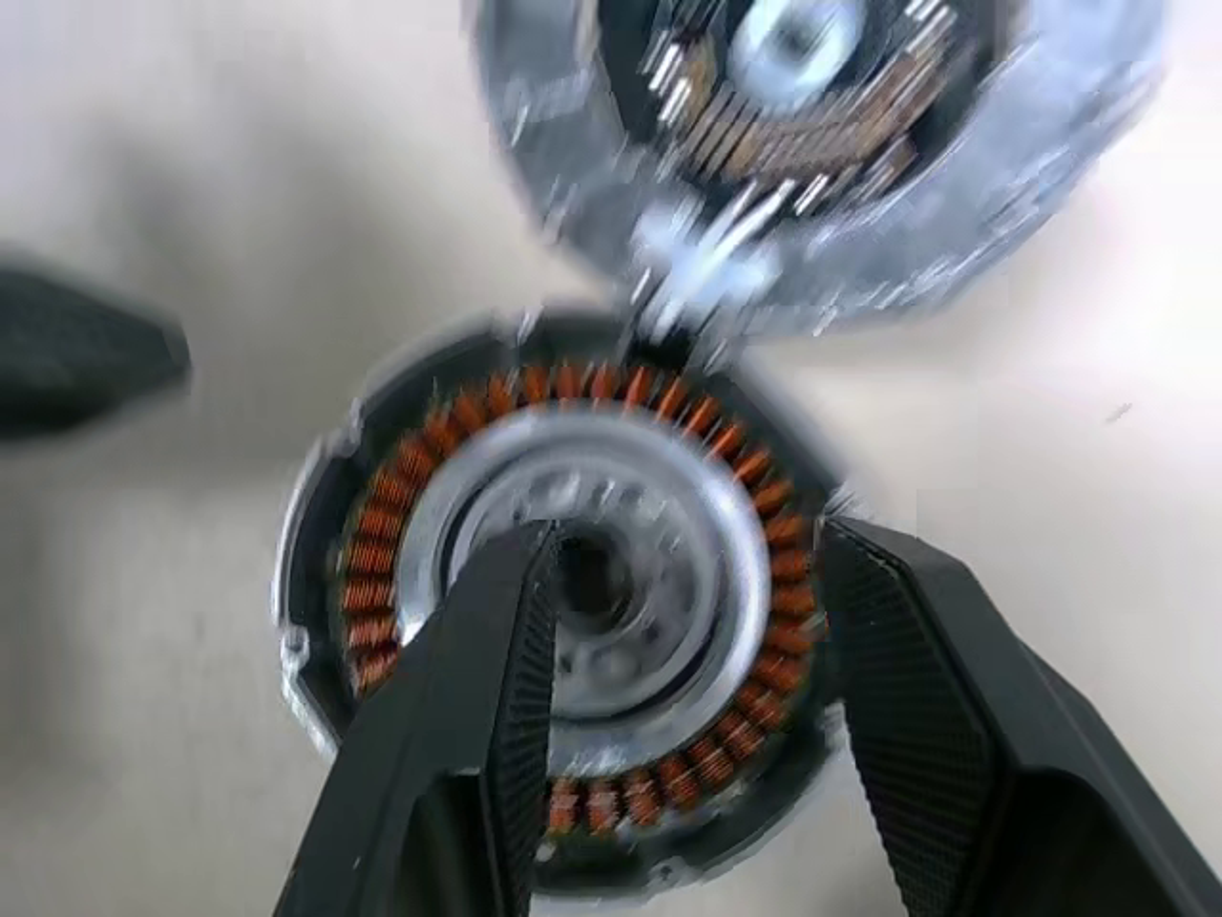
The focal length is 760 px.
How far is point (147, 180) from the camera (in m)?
0.166
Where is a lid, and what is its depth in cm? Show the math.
Position in the image: (774, 167)
Edge pixels: (516, 168), (1085, 168)
Apparent span = 1085 - 516 = 569 px
Real span ~ 8.5 cm
Depth = focal length * real span / apparent span = 760 * 8.5 / 569 = 11.4 cm
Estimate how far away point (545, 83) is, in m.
0.113
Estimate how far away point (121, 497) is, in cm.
14.4
